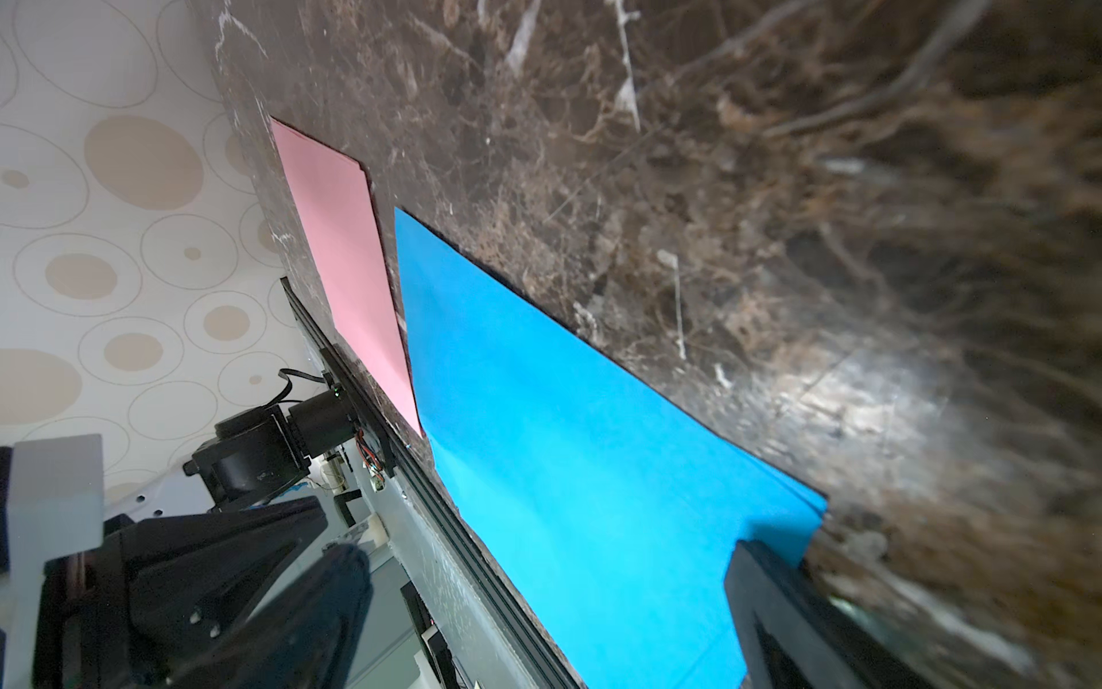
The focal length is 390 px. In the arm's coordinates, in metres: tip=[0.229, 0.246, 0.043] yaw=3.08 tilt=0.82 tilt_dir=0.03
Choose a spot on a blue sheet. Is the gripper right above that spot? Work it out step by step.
Blue sheet: at (606, 498)
Spot straight below the gripper: (638, 478)
Offset right in the picture ~ -0.011 m
Offset up in the picture ~ -0.019 m
Picture right, in the arm's axes = (cos(yaw), sin(yaw)) = (cos(3.08), sin(3.08)) = (-0.998, 0.062)
Picture up, in the arm's axes = (-sin(yaw), cos(yaw)) = (-0.062, -0.998)
Move = offset right * picture right + offset up * picture up = -0.011 * (-0.998, 0.062) + (-0.019) * (-0.062, -0.998) = (0.012, 0.018) m
Target = tip + move = (0.229, 0.246) + (0.012, 0.018) = (0.241, 0.264) m
Length of the move = sqrt(0.012**2 + 0.018**2) = 0.022 m
Lined up (within 0.02 m)? 0.022 >= 0.02, so no
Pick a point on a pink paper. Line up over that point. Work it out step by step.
Pink paper: at (327, 180)
Spot straight below the gripper: (638, 478)
Offset right in the picture ~ -0.247 m
Offset up in the picture ~ 0.050 m
Picture right, in the arm's axes = (cos(yaw), sin(yaw)) = (cos(3.08), sin(3.08)) = (-0.998, 0.062)
Picture up, in the arm's axes = (-sin(yaw), cos(yaw)) = (-0.062, -0.998)
Move = offset right * picture right + offset up * picture up = -0.247 * (-0.998, 0.062) + 0.050 * (-0.062, -0.998) = (0.243, -0.065) m
Target = tip + move = (0.229, 0.246) + (0.243, -0.065) = (0.472, 0.181) m
Length of the move = sqrt(0.243**2 + (-0.065)**2) = 0.252 m
Lined up to begin with (within 0.02 m)? 0.252 >= 0.02, so no
